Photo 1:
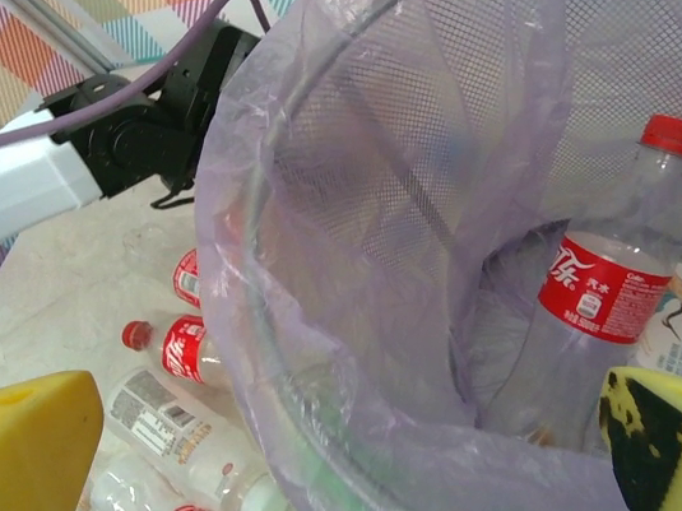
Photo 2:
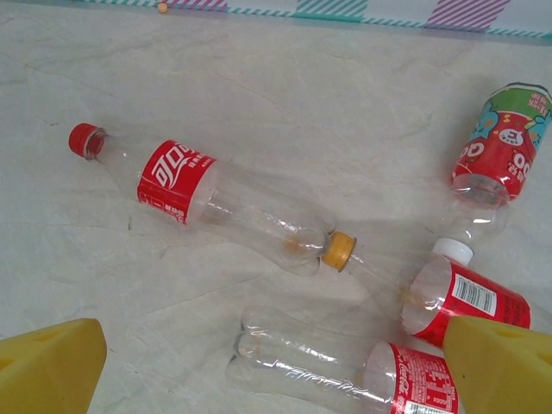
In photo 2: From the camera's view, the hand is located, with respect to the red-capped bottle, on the right.
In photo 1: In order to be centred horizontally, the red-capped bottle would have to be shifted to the left.
